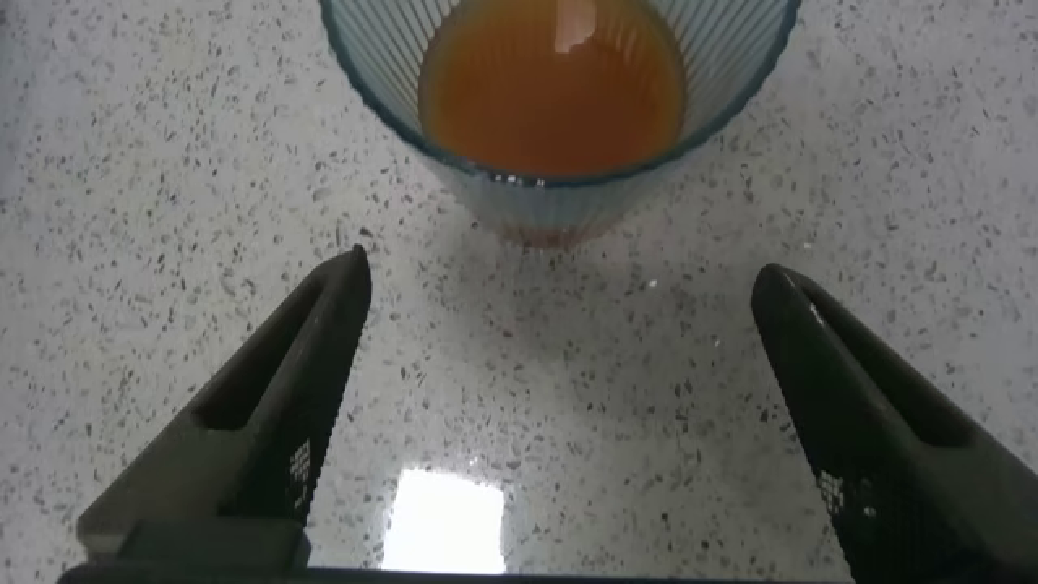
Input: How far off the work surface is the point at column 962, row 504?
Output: Its height is 12.1 centimeters.
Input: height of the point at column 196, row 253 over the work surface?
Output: It's 0.0 centimeters up.
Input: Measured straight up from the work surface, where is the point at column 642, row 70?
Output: It's 6.3 centimeters up.
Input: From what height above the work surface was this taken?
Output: The camera is at 19.2 centimeters.
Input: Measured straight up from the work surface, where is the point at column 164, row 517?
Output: It's 13.0 centimeters up.
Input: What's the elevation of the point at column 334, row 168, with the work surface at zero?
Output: It's 0.0 centimeters up.
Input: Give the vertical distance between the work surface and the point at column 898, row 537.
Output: Its height is 11.3 centimeters.
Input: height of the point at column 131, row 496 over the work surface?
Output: It's 12.8 centimeters up.
